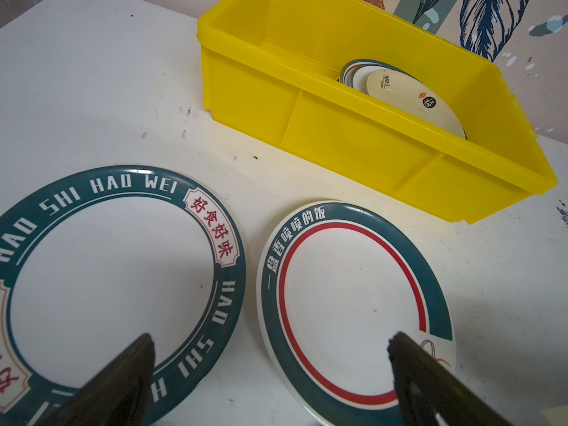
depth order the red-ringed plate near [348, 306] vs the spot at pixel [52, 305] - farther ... the red-ringed plate near [348, 306]
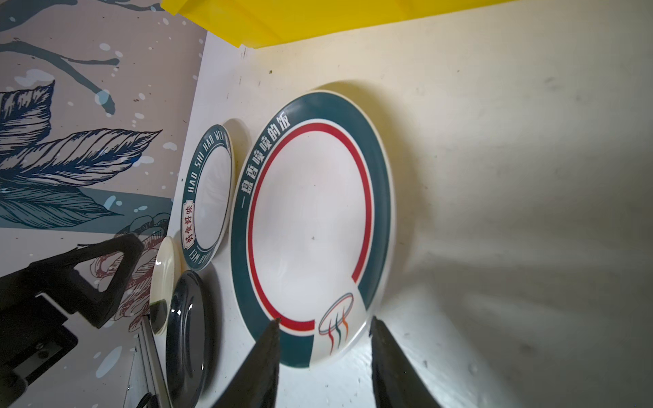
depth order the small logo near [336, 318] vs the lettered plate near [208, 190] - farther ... the lettered plate
